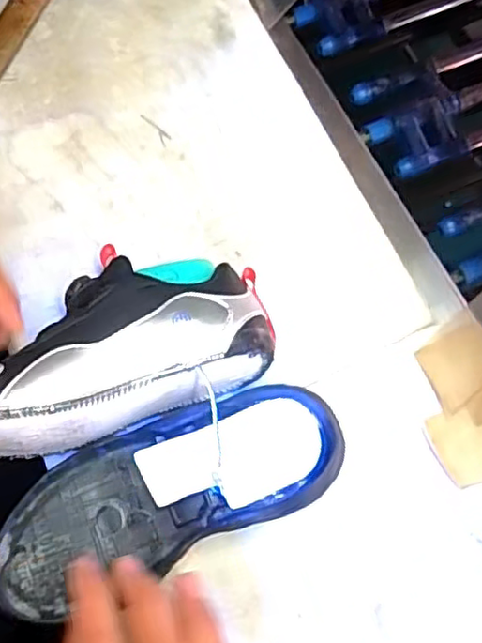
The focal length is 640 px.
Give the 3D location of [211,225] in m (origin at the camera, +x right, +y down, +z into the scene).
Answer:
(-0.022, -0.068, 0.453)

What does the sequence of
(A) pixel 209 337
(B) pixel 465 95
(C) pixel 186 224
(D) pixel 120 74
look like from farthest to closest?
(B) pixel 465 95
(D) pixel 120 74
(C) pixel 186 224
(A) pixel 209 337

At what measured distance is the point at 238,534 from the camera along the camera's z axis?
1.236 ft

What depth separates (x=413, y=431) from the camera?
407 mm

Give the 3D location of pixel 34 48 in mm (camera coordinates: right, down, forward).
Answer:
(-167, -220, 501)

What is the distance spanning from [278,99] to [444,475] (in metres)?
0.292

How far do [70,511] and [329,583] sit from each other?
0.154m

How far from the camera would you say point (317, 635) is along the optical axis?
14.42 inches

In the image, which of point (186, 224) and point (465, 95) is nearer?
point (186, 224)

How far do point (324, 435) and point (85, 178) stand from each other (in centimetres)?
25.1

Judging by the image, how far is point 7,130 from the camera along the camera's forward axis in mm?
474

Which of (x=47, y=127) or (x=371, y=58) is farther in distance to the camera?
(x=371, y=58)

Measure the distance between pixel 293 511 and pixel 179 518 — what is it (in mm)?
66

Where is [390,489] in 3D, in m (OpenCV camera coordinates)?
(0.088, 0.100, 0.397)

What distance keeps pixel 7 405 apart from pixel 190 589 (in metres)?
0.130

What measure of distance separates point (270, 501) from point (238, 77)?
31.9cm

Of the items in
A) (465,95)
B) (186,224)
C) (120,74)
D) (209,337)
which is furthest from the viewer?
(465,95)

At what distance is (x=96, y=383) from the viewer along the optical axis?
336 mm

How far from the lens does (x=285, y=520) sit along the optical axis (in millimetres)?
384

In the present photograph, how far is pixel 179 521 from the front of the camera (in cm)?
36.8

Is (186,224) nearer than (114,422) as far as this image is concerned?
No

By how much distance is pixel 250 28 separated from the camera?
0.525 meters

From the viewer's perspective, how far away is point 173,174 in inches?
18.43
